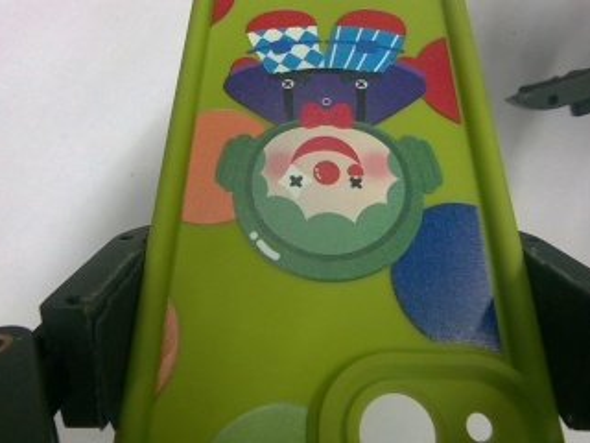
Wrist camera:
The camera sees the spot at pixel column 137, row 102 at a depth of 0.20 m.
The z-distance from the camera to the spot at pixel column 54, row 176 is 0.19 m.
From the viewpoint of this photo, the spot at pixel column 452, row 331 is 0.07 m away.
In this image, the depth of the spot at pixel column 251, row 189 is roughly 0.08 m.
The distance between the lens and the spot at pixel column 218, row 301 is 0.07 m.
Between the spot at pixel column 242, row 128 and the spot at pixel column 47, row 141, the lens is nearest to the spot at pixel column 242, row 128.
